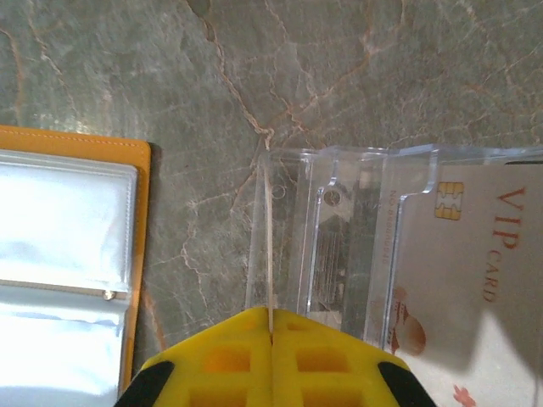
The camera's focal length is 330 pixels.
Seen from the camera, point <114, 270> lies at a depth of 16.3 cm.
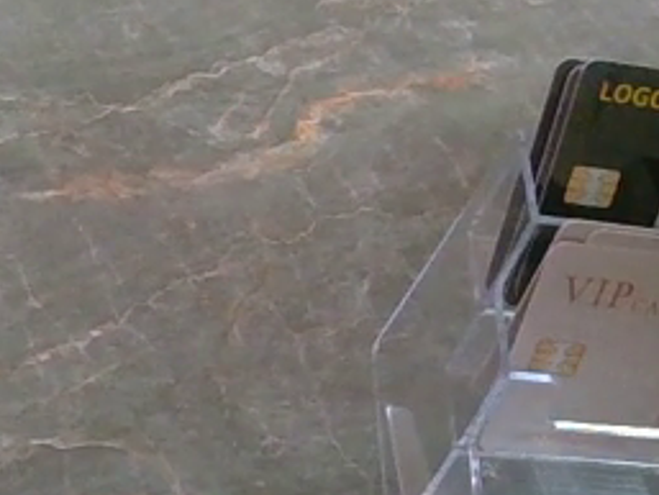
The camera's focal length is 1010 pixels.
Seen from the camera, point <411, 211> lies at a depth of 33.3 cm.
